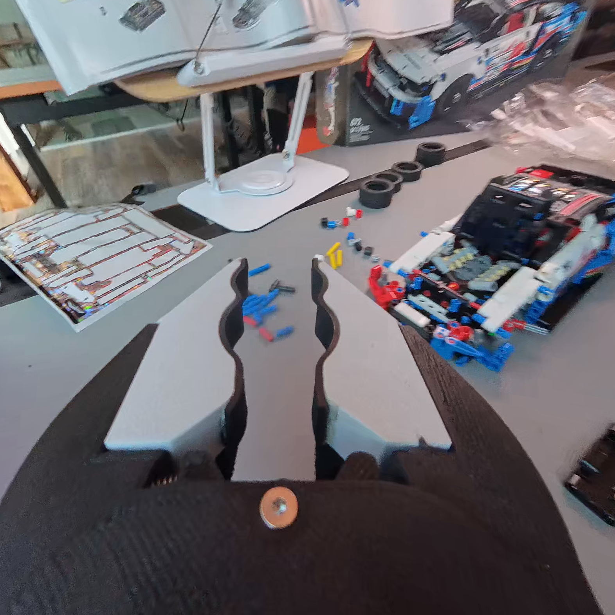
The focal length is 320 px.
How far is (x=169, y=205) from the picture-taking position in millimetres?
429

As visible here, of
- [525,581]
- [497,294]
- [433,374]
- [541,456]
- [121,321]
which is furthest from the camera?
[121,321]

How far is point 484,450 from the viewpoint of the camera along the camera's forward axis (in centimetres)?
6.7

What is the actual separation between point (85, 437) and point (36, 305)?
318mm

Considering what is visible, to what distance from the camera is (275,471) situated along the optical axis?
0.190m

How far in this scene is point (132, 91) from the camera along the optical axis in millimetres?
264

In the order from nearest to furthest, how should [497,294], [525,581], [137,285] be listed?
1. [525,581]
2. [497,294]
3. [137,285]

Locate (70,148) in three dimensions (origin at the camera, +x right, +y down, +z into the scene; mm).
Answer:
(-2265, -1512, 2731)

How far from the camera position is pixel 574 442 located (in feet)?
0.673

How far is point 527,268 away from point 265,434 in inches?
8.77

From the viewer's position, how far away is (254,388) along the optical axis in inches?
8.98

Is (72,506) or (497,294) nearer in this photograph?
(72,506)

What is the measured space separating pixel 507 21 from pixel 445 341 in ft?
1.852

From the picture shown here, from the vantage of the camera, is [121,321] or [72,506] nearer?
[72,506]

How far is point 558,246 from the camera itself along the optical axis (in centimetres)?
24.9

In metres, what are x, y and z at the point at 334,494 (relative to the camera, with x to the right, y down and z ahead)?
(0.004, 0.030, 0.054)

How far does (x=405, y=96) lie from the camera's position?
20.71 inches

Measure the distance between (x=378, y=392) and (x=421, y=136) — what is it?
0.632 meters

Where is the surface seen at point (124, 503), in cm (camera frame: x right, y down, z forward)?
(-3.0, 3.1, 5.0)

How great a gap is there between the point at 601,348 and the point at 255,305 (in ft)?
0.867

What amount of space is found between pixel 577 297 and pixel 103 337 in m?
0.400

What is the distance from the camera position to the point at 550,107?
0.486 meters
